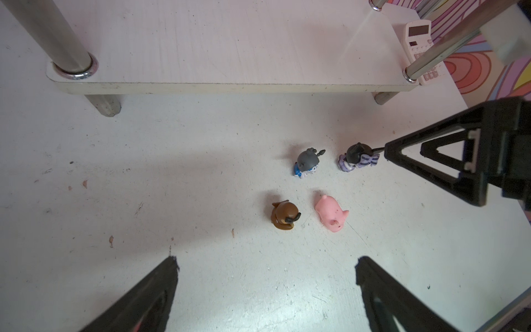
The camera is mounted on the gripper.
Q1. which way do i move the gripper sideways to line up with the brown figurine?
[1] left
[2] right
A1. 2

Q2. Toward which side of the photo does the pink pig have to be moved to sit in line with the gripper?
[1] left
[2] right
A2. 1

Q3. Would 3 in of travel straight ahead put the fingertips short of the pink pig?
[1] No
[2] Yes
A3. 2

